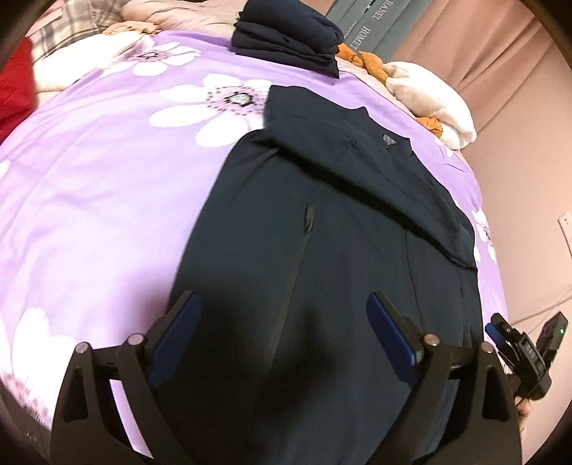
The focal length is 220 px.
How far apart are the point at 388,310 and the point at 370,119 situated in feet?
1.452

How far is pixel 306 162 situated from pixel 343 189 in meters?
0.054

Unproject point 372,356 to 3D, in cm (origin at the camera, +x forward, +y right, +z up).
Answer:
(15.5, 7.4, -10.2)

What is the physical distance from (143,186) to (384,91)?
67.7 centimetres

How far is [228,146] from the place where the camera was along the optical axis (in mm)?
218

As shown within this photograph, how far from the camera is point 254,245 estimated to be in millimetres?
168

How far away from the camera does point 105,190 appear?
137 mm

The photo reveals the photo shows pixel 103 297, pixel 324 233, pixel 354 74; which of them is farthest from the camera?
pixel 354 74

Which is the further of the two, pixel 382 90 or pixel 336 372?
pixel 382 90

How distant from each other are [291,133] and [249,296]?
0.583ft

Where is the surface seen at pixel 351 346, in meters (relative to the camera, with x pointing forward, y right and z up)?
(0.154, 0.052, -0.089)

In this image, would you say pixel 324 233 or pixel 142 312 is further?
pixel 324 233

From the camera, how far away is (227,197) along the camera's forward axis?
0.575ft

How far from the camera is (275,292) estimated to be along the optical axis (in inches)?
6.13

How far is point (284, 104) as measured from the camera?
0.271 meters

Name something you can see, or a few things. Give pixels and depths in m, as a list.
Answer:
- purple floral bedspread (107, 200): 0.134 m

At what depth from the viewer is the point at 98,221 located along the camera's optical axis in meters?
0.124

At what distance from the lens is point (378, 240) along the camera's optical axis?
0.761 ft
